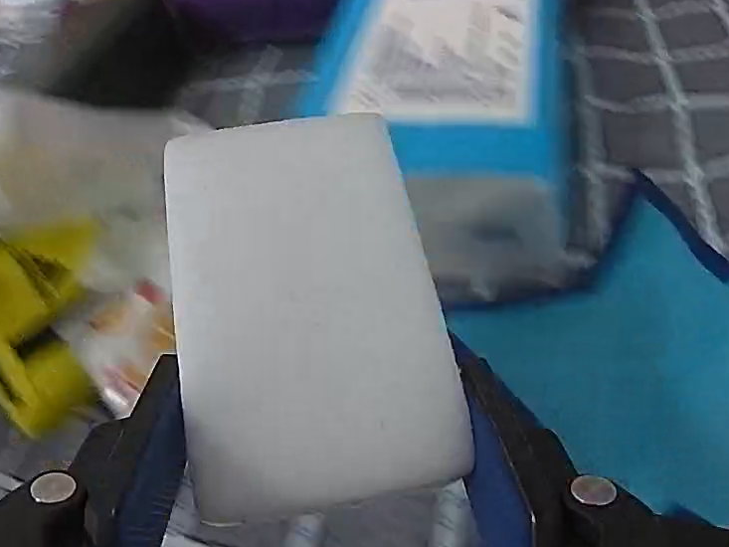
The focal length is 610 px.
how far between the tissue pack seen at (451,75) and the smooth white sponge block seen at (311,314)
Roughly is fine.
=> 12 cm
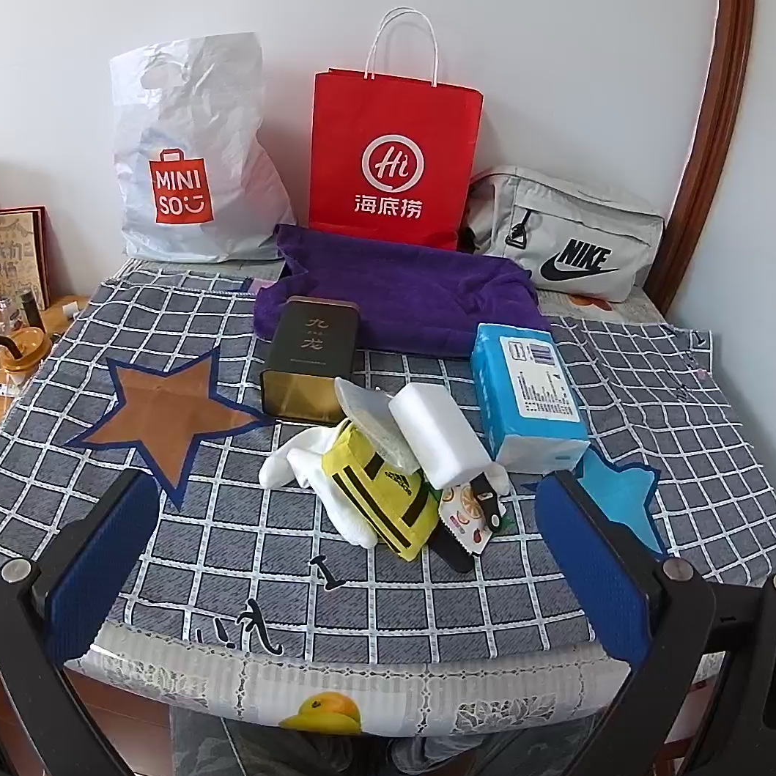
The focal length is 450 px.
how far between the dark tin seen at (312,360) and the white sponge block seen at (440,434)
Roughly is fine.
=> 14 cm
